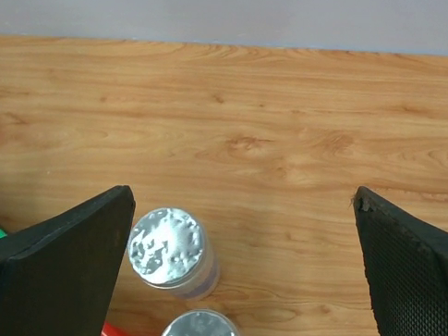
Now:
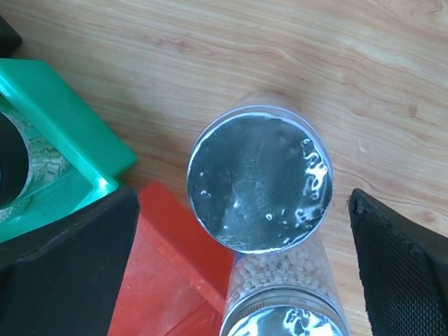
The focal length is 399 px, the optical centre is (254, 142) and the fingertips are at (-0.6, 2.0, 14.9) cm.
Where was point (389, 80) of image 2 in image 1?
[267, 220]
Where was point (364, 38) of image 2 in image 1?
[245, 199]
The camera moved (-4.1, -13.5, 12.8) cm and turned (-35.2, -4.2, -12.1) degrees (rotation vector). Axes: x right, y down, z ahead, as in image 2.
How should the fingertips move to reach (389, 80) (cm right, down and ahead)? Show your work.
In image 1: (267, 220)
Lens distortion: small
Corrected for the turn = (267, 220) rotated by (35.2, 4.2, 12.1) degrees = (309, -30)
Shift in y = -30 - 80 = -110 px
Pixels from centre = -30 - 142 = -172 px
Depth = (focal length · move down - pixels from centre · move ahead) / shift = (399 · (-13.5) - (-172) · 12.8) / (-110) = (-5386.5 - (-2201.6)) / (-110) = -3184.9 / (-110) = 29.0 cm
Right of the camera = (x - centre x) · depth / focal length = (389 - 254) · 29.0 / 399 = 9.8 cm
Down from the camera = (y - centre y) · depth / focal length = (80 - 142) · 29.0 / 399 = -4.5 cm
Offset = (right, down, depth) - fingertips = (9.8, -4.5, 29.0) - (-0.6, 2.0, 14.9) = (10.4, -6.5, 14.1) cm
If I closed now, would that point be between the fingertips? no
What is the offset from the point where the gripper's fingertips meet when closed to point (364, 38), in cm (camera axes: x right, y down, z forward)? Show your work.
In image 1: (245, 199)
Lens distortion: small
Corrected for the turn = (245, 199) rotated by (35.2, 4.2, 12.1) degrees = (291, -60)
Shift in y = -60 - 38 = -98 px
Pixels from centre = -60 - 142 = -202 px
Depth = (focal length · move down - pixels from centre · move ahead) / shift = (399 · (-13.5) - (-202) · 12.8) / (-98) = (-5386.5 - (-2585.6)) / (-98) = -2800.9 / (-98) = 28.6 cm
Right of the camera = (x - centre x) · depth / focal length = (364 - 254) · 28.6 / 399 = 7.9 cm
Down from the camera = (y - centre y) · depth / focal length = (38 - 142) · 28.6 / 399 = -7.5 cm
Offset = (right, down, depth) - fingertips = (7.9, -7.5, 28.6) - (-0.6, 2.0, 14.9) = (8.5, -9.5, 13.7) cm
If I closed now, would that point be between the fingertips? no
